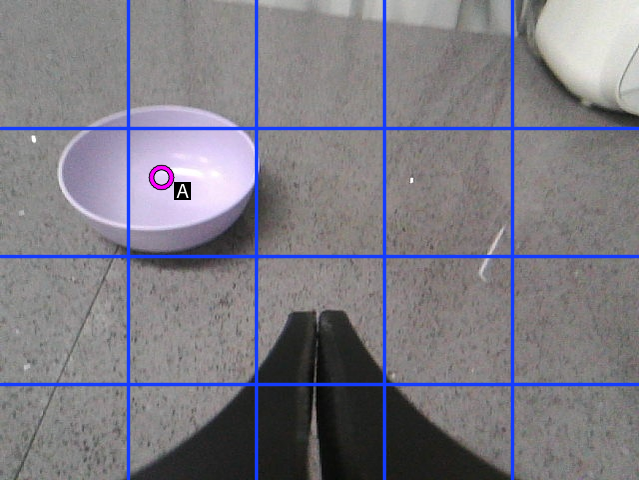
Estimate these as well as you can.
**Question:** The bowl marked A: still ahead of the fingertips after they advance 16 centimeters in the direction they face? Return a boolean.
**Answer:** True

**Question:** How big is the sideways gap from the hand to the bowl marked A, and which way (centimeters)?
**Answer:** Left 12.4 centimeters

